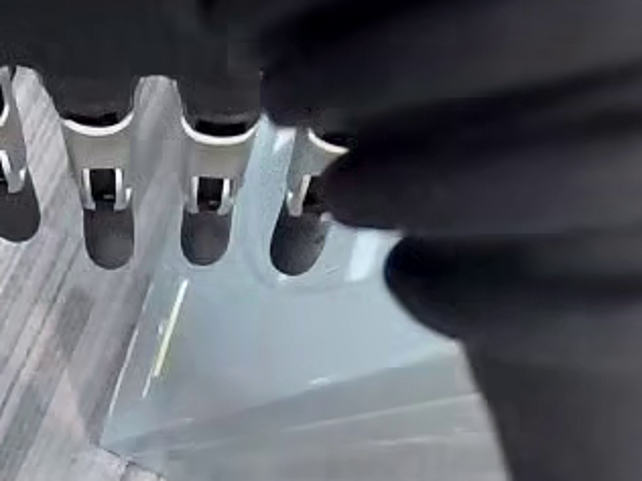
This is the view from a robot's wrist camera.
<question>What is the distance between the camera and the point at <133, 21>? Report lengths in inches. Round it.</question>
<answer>3</answer>
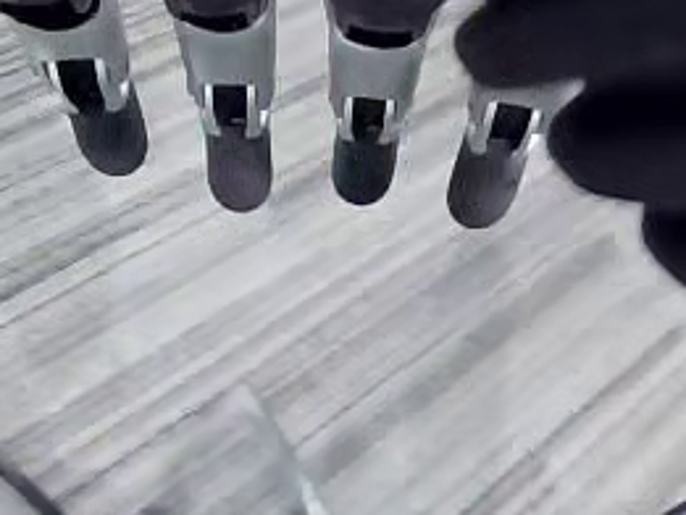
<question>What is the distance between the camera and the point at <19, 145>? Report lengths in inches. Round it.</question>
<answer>24</answer>
